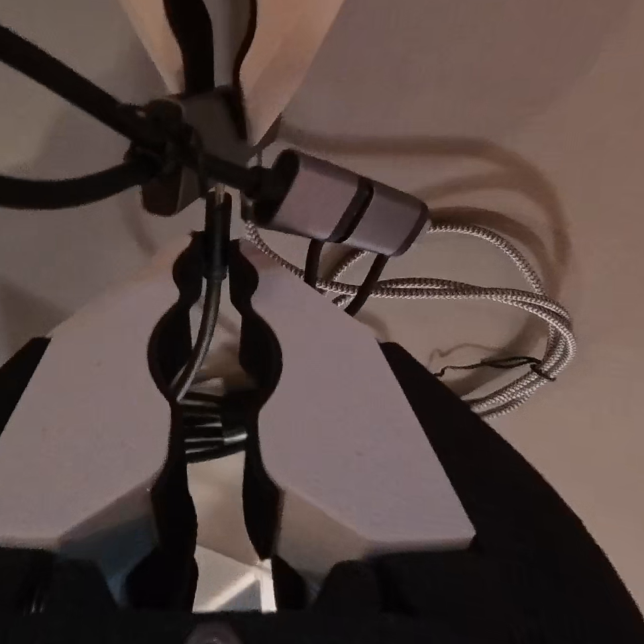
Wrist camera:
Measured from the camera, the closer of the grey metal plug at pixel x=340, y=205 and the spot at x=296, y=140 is the grey metal plug at pixel x=340, y=205.
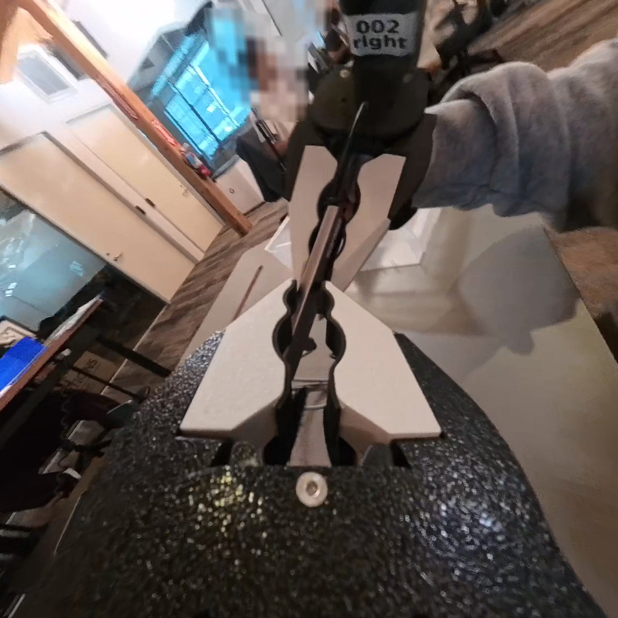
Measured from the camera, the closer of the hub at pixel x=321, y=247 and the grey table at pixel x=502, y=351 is the hub.
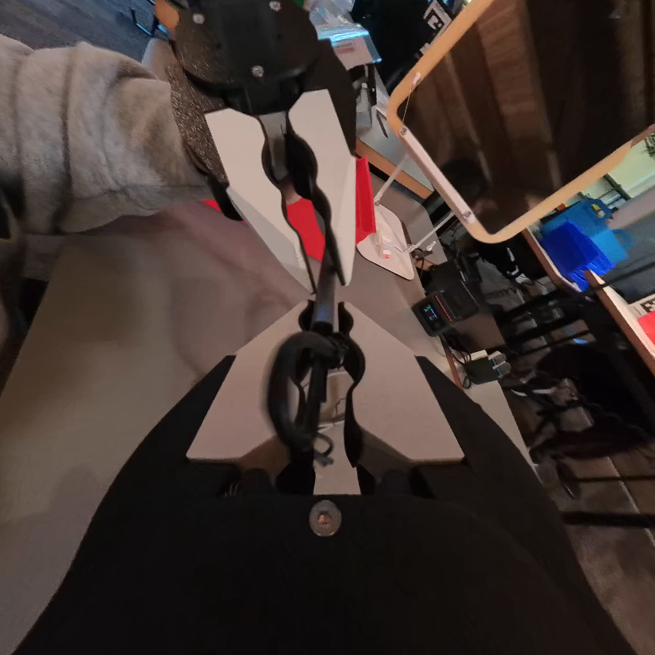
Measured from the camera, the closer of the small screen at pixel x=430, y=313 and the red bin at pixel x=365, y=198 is the red bin.
